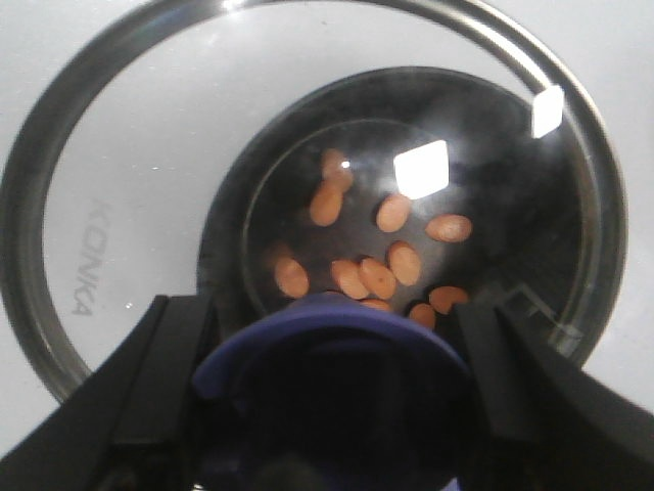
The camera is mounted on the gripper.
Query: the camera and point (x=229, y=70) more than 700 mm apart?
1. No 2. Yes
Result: 1
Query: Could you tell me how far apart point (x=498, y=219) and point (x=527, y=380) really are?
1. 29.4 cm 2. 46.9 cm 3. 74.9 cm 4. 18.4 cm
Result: 4
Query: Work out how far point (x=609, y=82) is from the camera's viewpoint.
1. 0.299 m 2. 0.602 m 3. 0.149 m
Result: 1
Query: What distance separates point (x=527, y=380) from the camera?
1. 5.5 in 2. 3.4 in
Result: 2
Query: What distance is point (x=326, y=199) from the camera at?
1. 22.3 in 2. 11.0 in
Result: 2
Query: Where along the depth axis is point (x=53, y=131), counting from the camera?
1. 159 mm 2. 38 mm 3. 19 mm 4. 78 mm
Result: 1
